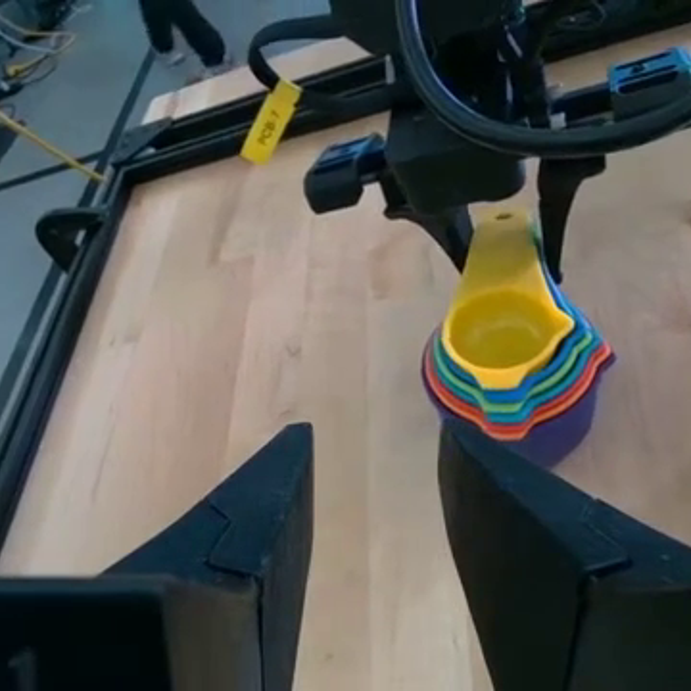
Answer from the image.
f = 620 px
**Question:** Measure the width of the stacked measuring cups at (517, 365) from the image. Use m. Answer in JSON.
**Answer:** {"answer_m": 0.074}

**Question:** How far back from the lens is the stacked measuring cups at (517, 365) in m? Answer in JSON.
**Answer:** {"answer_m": 0.276}

